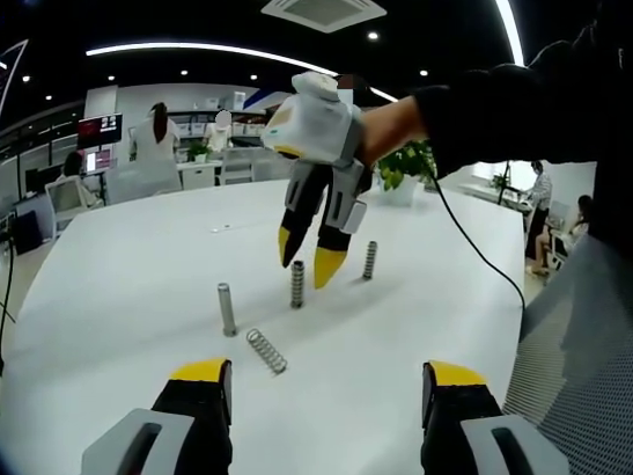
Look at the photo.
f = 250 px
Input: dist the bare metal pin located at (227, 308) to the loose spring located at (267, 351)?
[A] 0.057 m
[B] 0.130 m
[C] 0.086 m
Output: A
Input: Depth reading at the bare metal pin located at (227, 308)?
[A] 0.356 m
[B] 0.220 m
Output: B
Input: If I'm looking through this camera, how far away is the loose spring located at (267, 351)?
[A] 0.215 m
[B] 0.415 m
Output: A
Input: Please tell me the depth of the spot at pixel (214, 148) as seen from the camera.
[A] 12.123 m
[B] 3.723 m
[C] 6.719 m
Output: B
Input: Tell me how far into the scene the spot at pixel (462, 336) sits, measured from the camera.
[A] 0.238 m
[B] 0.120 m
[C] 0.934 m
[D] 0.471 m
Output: A
